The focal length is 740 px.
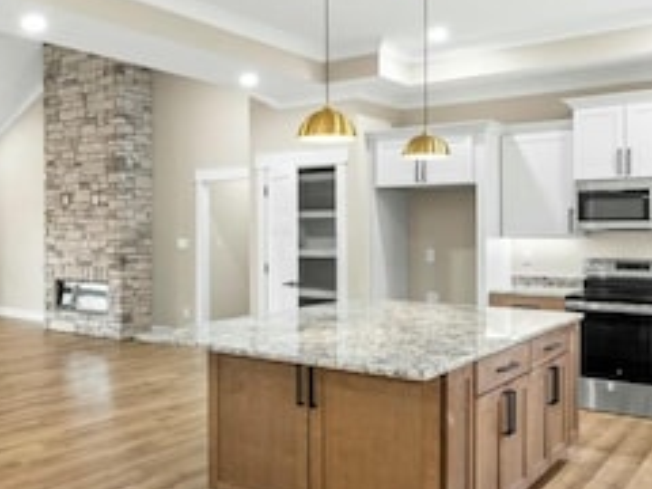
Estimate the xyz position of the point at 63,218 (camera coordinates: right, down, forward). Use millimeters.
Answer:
(-3556, -343, 9552)

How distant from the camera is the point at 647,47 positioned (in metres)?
6.00

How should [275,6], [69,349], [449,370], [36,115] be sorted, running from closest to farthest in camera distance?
[449,370] < [275,6] < [69,349] < [36,115]

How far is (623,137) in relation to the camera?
19.9 feet

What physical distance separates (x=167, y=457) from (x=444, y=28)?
397 centimetres

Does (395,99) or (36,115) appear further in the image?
(36,115)

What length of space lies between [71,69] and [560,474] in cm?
774

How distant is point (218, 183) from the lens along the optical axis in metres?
9.14

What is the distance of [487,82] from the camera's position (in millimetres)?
6727

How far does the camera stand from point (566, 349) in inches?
176

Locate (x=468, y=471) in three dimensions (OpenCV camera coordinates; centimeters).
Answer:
(56, 94, 322)

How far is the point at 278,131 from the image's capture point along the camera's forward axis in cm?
722

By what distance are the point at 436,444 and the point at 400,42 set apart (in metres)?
4.34

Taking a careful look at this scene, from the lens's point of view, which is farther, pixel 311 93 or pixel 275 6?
pixel 311 93

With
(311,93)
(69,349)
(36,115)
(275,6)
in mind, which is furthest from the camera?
(36,115)

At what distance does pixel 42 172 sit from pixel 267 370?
8.41m

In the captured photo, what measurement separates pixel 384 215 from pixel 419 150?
1960mm

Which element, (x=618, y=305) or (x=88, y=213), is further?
(x=88, y=213)

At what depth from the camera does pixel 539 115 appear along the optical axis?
6748mm

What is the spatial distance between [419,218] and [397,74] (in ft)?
4.54

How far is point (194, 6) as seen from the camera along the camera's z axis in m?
5.28

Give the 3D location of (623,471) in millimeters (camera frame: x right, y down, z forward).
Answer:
(1631, 1283, 4515)

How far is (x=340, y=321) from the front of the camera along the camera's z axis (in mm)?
3967
